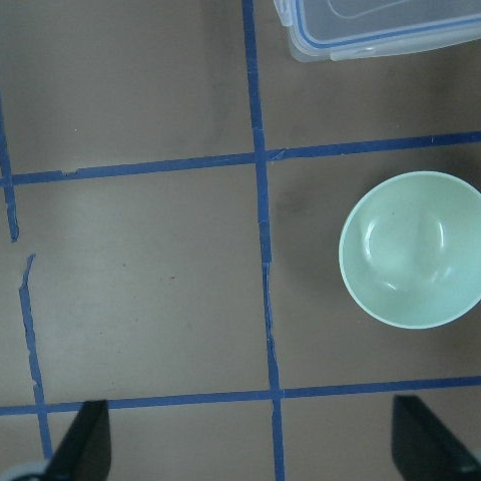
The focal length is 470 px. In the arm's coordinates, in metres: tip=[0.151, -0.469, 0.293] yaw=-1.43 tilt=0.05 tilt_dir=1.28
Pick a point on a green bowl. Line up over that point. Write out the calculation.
Green bowl: at (419, 248)
Spot straight below the gripper: (239, 271)
Error right in the image ~ 0.170 m
Error up in the image ~ 0.021 m
Image right, in the arm's axes = (cos(yaw), sin(yaw)) = (cos(-1.43), sin(-1.43)) = (0.140, -0.990)
Image up, in the arm's axes = (-sin(yaw), cos(yaw)) = (0.990, 0.140)
Move = error right * image right + error up * image up = 0.170 * (0.140, -0.990) + 0.021 * (0.990, 0.140) = (0.045, -0.165) m
Goal = tip + move = (0.151, -0.469) + (0.045, -0.165) = (0.196, -0.634) m
Distance to move = sqrt(0.045**2 + (-0.165)**2) = 0.171 m
Already lined up (within 0.02 m)? 0.171 >= 0.02, so no
